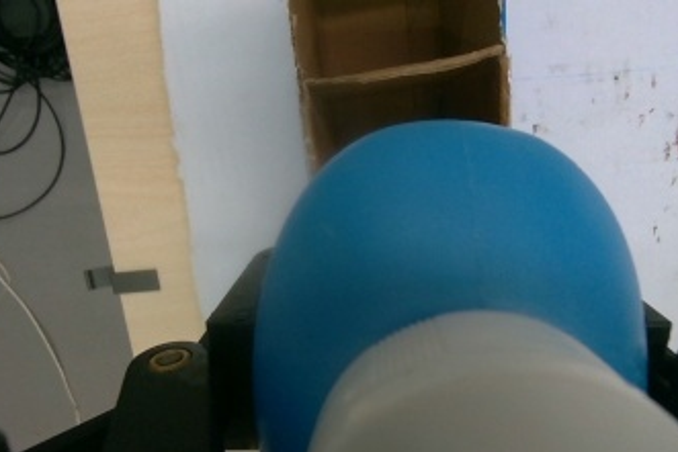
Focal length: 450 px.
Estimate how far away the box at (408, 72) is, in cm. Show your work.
True size ~ 9.9 cm
Edge pixels: (300, 86), (506, 61)
Size in pixels = sqrt((506 - 300)**2 + (86 - 61)**2) = 208 px
Distance = focal length * true size / size in pixels = 450 * 9.9 / 208 = 21.4 cm
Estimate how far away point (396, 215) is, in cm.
8.0
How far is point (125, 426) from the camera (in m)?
0.065
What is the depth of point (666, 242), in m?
0.405
